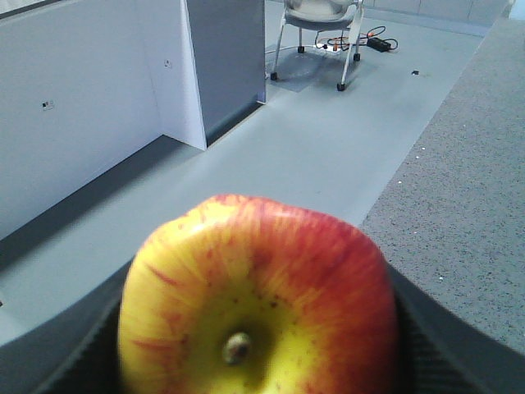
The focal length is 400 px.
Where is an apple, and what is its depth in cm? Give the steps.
Location: (254, 295)
Opposite edges: (123, 294), (393, 294)
Size in pixels = 393 − 123 = 270 px
Actual size ≈ 5.8 cm
Depth = focal length × actual size / size in pixels = 400 × 5.8 / 270 = 8.6 cm
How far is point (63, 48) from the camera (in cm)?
169.0
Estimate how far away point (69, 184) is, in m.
1.957
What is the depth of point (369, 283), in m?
0.086
